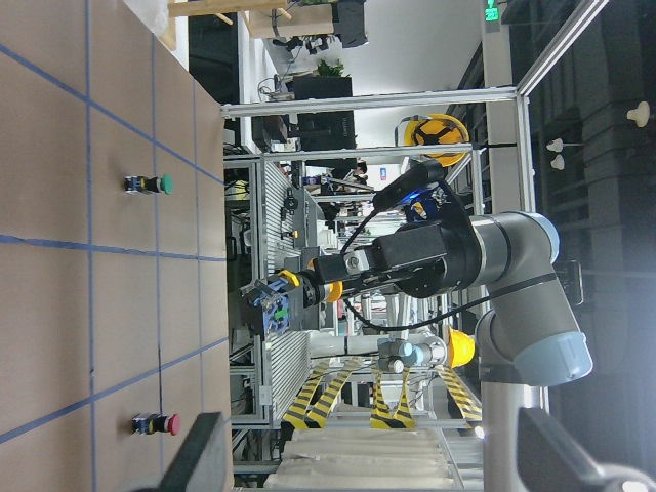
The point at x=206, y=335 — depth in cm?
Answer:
127.1 centimeters
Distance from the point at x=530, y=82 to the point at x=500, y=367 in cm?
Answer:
94.9 centimeters
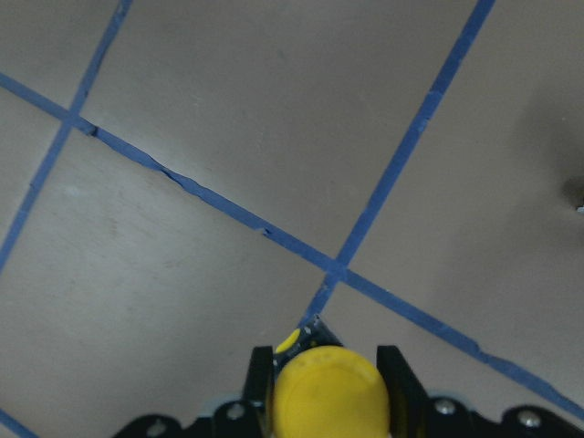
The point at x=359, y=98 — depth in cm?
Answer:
29.2 centimeters
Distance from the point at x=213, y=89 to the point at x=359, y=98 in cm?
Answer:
10.6 centimeters
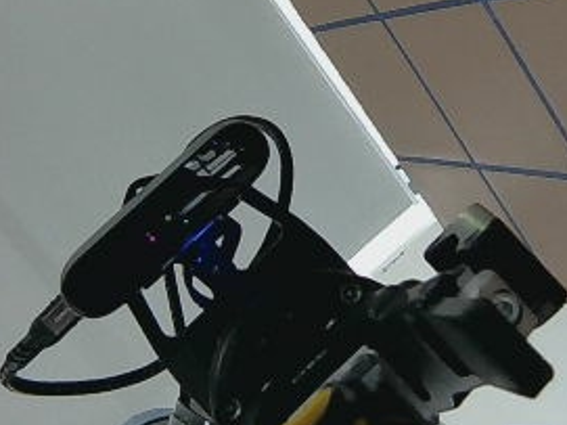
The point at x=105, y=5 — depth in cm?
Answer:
244.2 centimeters
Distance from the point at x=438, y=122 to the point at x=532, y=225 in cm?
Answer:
18.0 centimeters
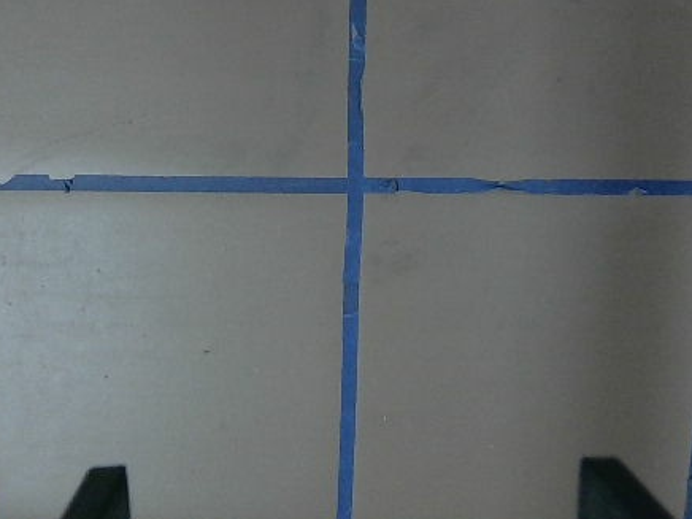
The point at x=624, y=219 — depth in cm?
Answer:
48.3 centimeters
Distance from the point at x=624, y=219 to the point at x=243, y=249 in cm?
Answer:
24.3 centimeters
